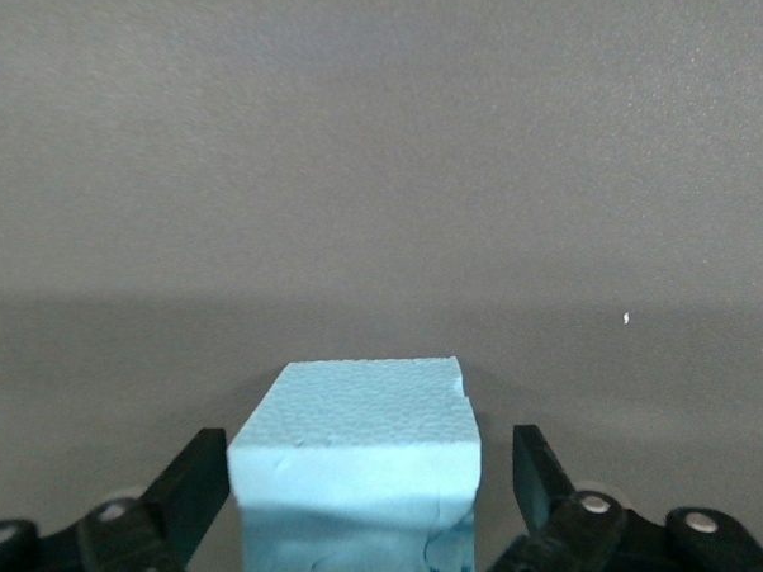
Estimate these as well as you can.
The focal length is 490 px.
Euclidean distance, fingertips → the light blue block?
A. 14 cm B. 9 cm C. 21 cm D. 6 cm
D
